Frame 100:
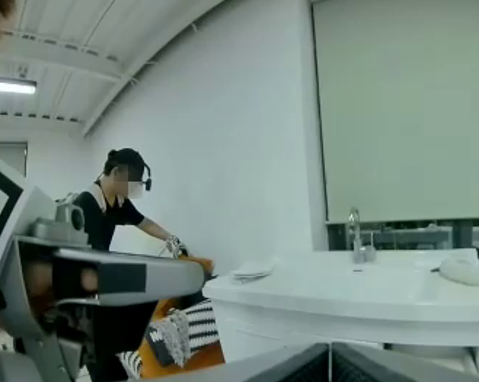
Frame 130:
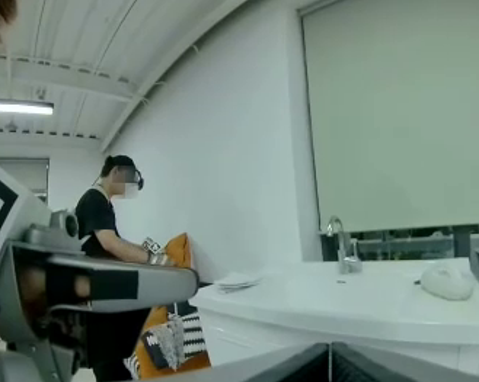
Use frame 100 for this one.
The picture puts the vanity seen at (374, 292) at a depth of 44.4 cm.
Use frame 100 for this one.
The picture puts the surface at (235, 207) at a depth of 124.6 cm.
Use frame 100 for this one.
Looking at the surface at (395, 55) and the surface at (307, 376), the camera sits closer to the surface at (307, 376).
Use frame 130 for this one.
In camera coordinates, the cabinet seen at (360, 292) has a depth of 47.2 cm.
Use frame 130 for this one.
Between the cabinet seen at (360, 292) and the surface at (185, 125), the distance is 159.0 cm.
